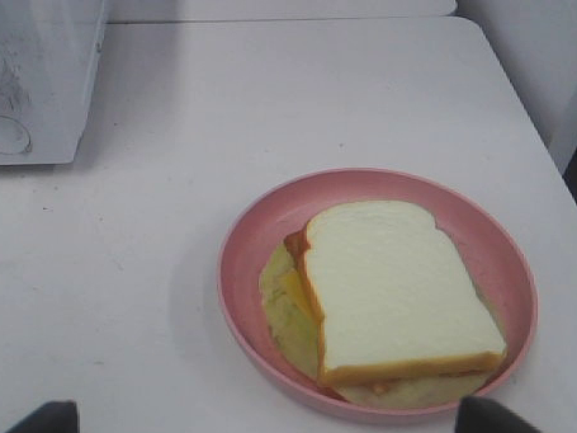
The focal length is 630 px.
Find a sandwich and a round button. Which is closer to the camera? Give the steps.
Sandwich: at (374, 310), depth ≈ 37.6 cm
Round button: at (5, 136), depth ≈ 48.5 cm
Depths: 37.6 < 48.5
Closer: sandwich
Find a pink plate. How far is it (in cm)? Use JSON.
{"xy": [492, 259], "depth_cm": 45.1}
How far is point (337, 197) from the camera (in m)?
0.483
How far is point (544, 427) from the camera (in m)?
0.386
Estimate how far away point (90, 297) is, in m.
0.445
